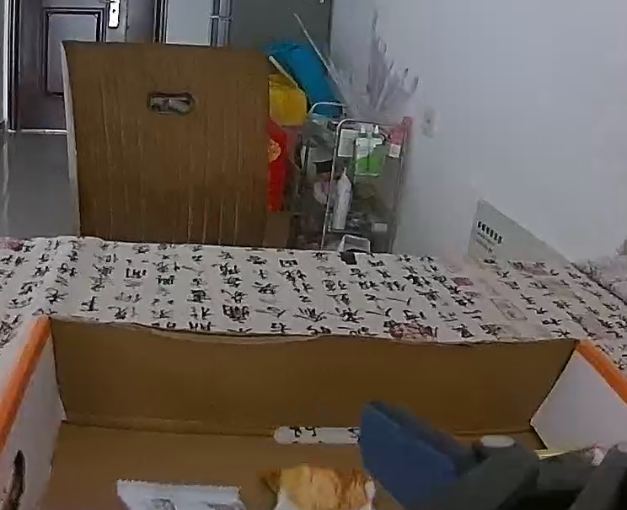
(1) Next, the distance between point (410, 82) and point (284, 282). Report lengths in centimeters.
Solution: 166.0 cm
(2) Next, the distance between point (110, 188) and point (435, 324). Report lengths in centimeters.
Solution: 71.9 cm
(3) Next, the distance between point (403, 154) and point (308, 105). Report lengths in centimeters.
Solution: 65.6 cm
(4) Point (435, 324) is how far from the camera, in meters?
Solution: 0.539 m
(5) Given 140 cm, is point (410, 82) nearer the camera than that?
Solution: no
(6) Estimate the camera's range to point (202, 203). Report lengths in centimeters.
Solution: 116.2 cm
